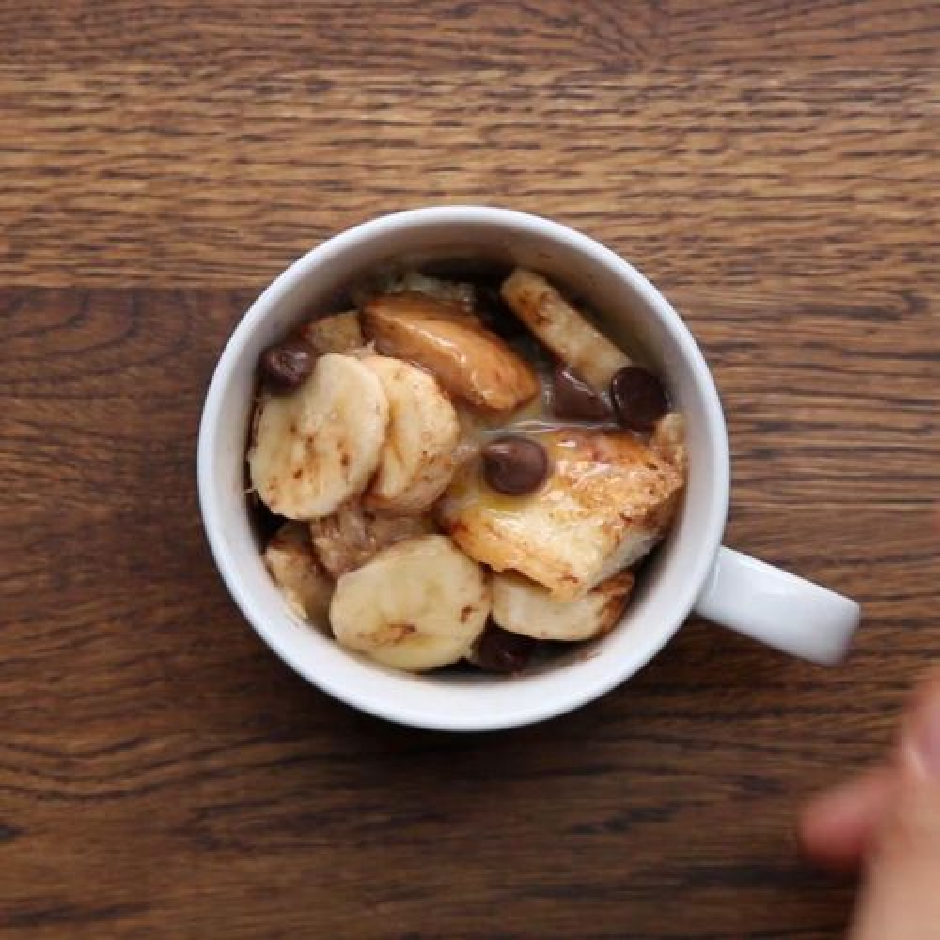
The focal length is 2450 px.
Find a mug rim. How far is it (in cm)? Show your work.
Pixel: (390, 228)
Opposite edges: (224, 348), (705, 578)
Apparent size = √((705 - 224)² + (578 - 348)²) = 533 px
Physical size ≈ 9.0 cm
Distance from the camera = focal length × physical size / apparent size = 2450 × 9.0 / 533 = 41.4 cm
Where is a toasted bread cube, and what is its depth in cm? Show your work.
Pixel: (568, 512)
Opposite edges: (454, 538), (681, 485)
Apparent size = √((681 - 454)² + (538 - 485)²) = 233 px
Physical size ≈ 4.0 cm
Distance from the camera = focal length × physical size / apparent size = 2450 × 4.0 / 233 = 42.1 cm
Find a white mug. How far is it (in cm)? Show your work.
Pixel: (660, 583)
Opposite edges: (232, 341), (841, 657)
Apparent size = √((841 - 232)² + (657 - 341)²) = 686 px
Physical size ≈ 11.8 cm
Distance from the camera = focal length × physical size / apparent size = 2450 × 11.8 / 686 = 42.1 cm
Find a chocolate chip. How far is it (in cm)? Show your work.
Pixel: (514, 465)
Opposite edges: (484, 461), (548, 467)
Apparent size = √((548 - 484)² + (467 - 461)²) = 64 px
Physical size ≈ 1.1 cm
Distance from the camera = focal length × physical size / apparent size = 2450 × 1.1 / 64 = 42.1 cm
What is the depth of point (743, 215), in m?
0.456
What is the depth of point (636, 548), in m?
0.429
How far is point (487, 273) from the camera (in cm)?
43.5
